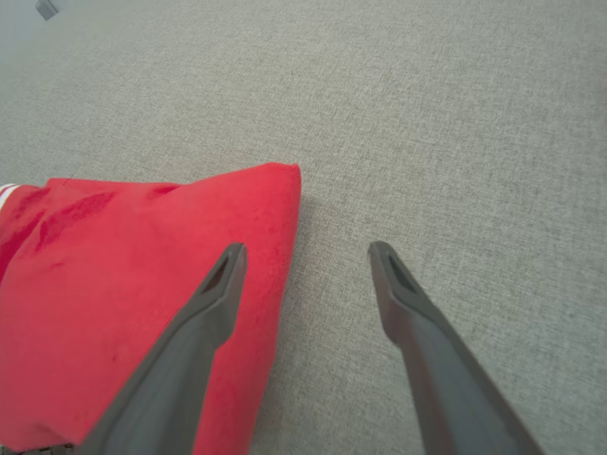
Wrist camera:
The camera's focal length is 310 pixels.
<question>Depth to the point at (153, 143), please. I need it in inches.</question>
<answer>8.9 in.</answer>
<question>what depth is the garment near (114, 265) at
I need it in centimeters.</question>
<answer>15.1 cm, roughly.</answer>
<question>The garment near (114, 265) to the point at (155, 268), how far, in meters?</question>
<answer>0.026 m</answer>
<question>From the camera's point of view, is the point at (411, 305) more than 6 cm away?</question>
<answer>yes</answer>
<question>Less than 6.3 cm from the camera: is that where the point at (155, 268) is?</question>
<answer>no</answer>
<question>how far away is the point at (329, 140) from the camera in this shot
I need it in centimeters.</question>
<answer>Approximately 18.6 cm.</answer>
